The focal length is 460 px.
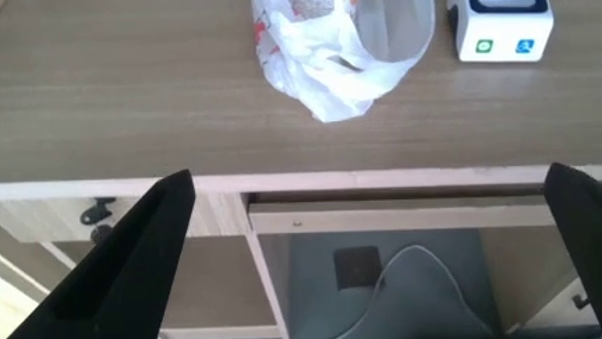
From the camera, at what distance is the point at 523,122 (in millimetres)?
468

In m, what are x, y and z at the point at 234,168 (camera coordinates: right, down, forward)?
(-0.063, 0.000, 0.447)

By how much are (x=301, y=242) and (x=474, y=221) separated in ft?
2.23

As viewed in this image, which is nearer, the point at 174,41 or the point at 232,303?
the point at 174,41

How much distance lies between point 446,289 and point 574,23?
2.252 feet

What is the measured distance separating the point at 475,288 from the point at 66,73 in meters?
0.94

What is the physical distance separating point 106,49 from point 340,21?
310 mm

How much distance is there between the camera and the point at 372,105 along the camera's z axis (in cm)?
49.0

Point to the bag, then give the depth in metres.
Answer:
(339, 20), 0.394 metres

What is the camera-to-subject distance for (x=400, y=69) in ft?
1.39

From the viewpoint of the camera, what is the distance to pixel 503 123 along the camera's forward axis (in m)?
0.47

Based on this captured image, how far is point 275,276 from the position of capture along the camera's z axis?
79.0cm

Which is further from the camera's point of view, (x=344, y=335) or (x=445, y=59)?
(x=344, y=335)

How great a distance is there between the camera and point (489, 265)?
1.08 meters

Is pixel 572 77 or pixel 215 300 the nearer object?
pixel 572 77

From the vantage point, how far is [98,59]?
0.55 meters

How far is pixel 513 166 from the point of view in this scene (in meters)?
0.43

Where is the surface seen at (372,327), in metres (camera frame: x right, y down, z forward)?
(0.161, 0.360, 1.032)
